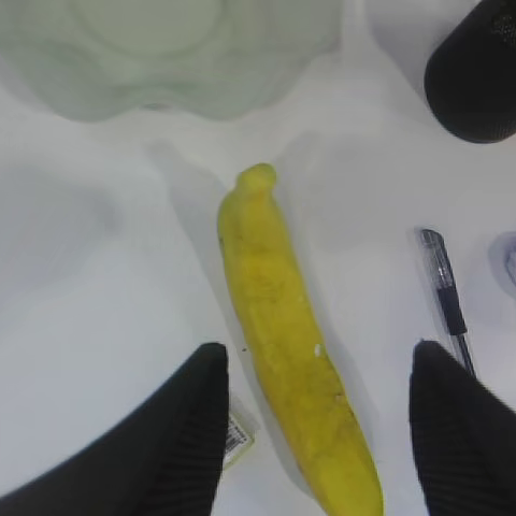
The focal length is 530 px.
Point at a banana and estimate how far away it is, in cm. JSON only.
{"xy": [300, 381], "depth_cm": 26.8}
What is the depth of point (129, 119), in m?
0.305
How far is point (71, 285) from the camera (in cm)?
28.3
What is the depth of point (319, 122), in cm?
33.3
